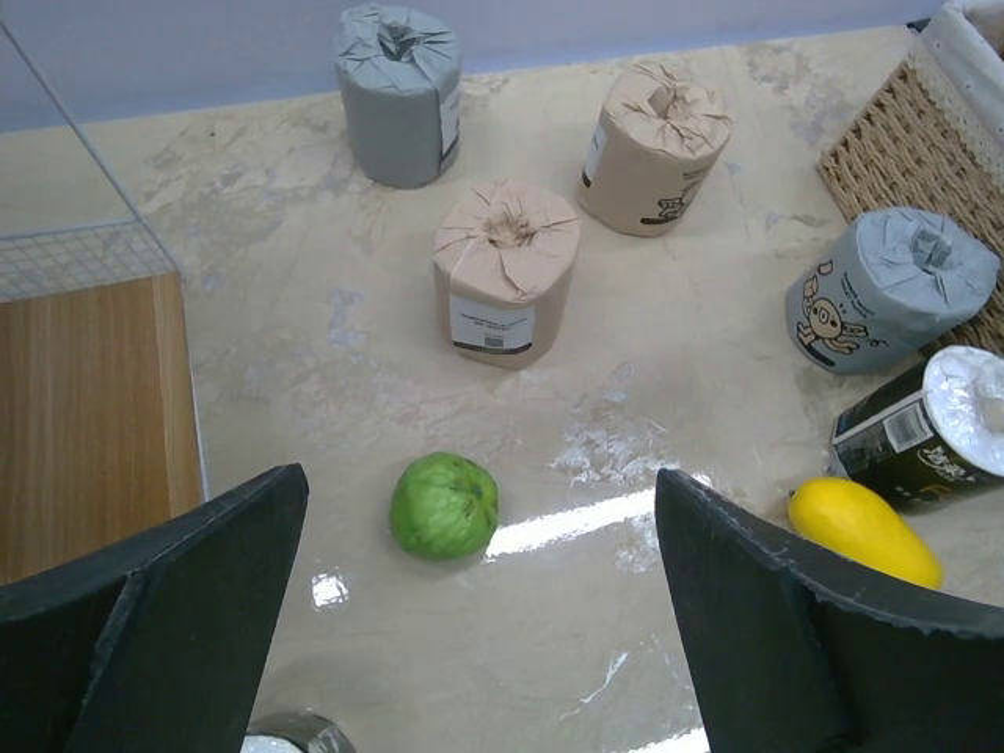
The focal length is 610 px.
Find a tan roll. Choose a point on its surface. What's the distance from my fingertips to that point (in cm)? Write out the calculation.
Where the fingertips would meet: at (478, 482), depth ≈ 14.8 cm
Tan roll: at (507, 239), depth ≈ 44.2 cm
Ahead = object depth − fingertip depth = 44.2 − 14.8 = 29.4 cm
Right of the fingertips ≈ 0.5 cm
Down from the fingertips ≈ -12.7 cm
Straight-line distance = √(ahead² + right² + down²) = √(29.4² + 0.5² + (-12.7)²) = 32.0 cm
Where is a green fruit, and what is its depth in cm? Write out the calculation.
Position in the image: (444, 502)
Opposite edges: (443, 452), (443, 559)
Apparent size = 559 − 452 = 107 px
True size ≈ 6.9 cm
Depth = focal length × true size / apparent size = 610 × 6.9 / 107 = 39.3 cm
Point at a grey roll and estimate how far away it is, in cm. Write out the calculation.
Position in the image: (396, 54)
Opposite edges: (342, 96), (458, 96)
Apparent size = 458 − 342 = 116 px
True size ≈ 9.5 cm
Depth = focal length × true size / apparent size = 610 × 9.5 / 116 = 50.0 cm
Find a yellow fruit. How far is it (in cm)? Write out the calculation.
Position in the image: (838, 513)
Opposite edges: (794, 494), (936, 558)
Apparent size = √((936 − 794)² + (558 − 494)²) = 156 px
True size ≈ 10.5 cm
Depth = focal length × true size / apparent size = 610 × 10.5 / 156 = 41.1 cm
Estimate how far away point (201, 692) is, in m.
0.10
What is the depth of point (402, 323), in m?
0.52
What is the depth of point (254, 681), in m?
0.12
